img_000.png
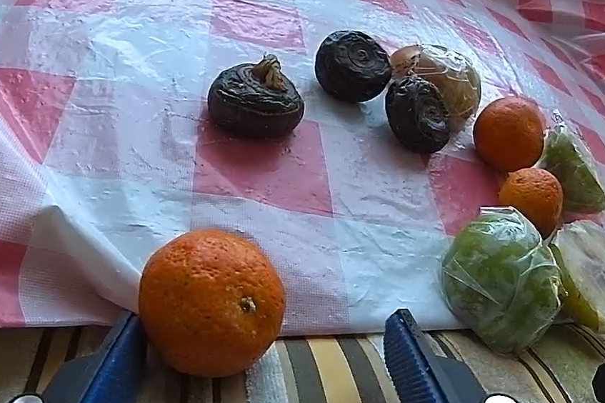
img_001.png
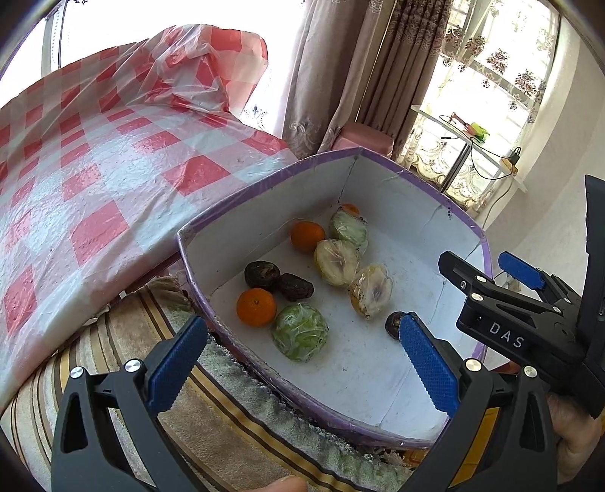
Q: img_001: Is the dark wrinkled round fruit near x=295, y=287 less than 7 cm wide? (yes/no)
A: Yes
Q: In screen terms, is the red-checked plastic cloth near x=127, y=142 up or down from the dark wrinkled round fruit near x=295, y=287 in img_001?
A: up
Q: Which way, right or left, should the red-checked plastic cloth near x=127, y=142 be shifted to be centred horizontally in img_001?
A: right
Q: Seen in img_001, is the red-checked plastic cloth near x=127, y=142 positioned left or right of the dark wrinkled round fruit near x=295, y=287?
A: left
